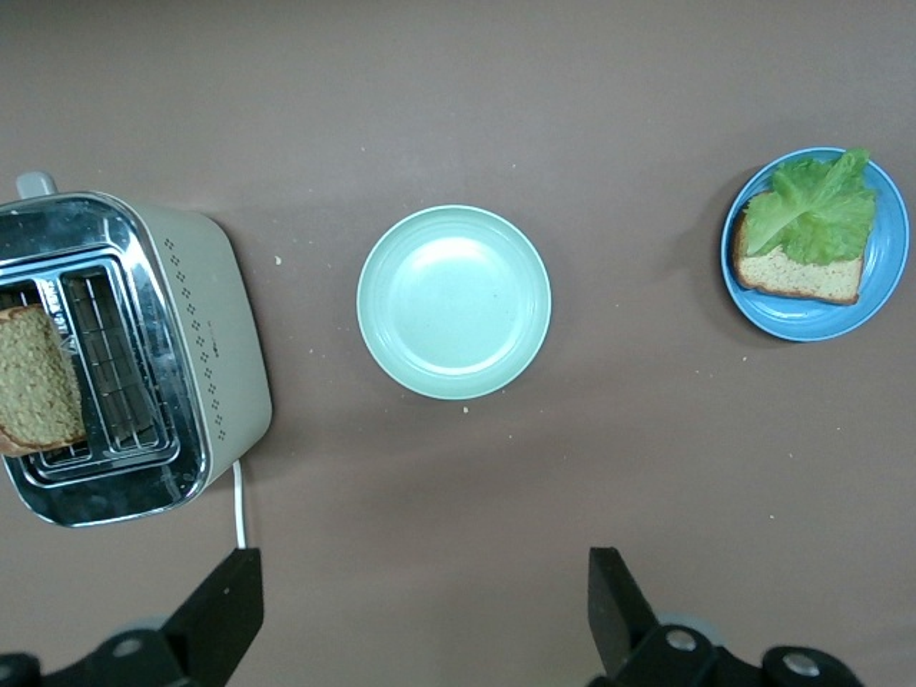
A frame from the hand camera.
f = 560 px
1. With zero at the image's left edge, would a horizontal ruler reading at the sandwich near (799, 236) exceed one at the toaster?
Yes.
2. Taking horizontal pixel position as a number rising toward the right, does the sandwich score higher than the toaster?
Yes.
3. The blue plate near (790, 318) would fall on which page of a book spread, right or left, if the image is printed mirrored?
Left.
